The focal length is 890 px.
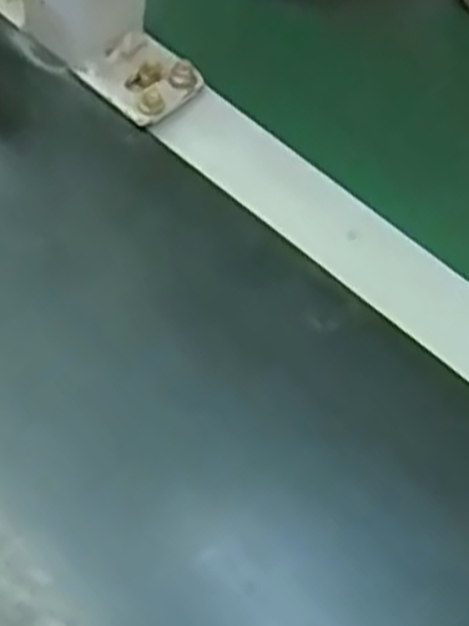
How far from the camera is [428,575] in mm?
317

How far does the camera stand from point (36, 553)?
30.0cm

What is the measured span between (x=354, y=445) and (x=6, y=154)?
19.1 centimetres

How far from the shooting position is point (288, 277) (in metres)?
0.366

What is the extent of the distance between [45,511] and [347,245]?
16.5 cm

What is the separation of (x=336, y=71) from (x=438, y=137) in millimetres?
67

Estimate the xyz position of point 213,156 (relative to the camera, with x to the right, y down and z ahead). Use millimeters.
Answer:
(-10, -66, 398)

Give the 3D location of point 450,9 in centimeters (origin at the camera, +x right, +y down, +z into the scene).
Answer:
(10.6, -14.9, 48.3)

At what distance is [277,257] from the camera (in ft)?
1.217

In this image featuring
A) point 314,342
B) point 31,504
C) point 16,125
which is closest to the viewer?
point 31,504

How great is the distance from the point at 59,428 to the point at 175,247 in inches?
3.58

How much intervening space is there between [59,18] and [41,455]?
0.184m

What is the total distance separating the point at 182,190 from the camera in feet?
1.259

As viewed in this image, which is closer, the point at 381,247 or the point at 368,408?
the point at 368,408

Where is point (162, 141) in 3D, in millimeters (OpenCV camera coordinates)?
(-31, -72, 395)

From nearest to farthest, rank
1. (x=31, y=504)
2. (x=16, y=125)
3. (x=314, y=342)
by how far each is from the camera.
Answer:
(x=31, y=504)
(x=314, y=342)
(x=16, y=125)

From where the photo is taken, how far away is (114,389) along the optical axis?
333mm

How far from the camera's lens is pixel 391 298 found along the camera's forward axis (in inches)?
14.28

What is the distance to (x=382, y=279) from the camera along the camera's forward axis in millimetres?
367

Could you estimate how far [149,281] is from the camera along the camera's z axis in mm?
359

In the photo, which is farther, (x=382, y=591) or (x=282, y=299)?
(x=282, y=299)

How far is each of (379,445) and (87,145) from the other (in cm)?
17.9

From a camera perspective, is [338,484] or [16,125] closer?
[338,484]
